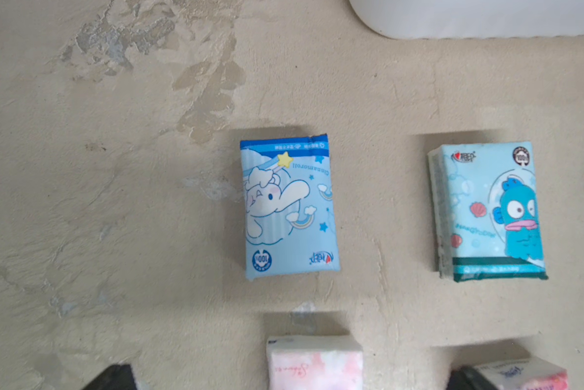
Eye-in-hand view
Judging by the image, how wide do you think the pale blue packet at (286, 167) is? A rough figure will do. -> approx. 0.05 metres
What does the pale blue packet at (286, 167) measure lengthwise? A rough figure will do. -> approx. 0.07 metres
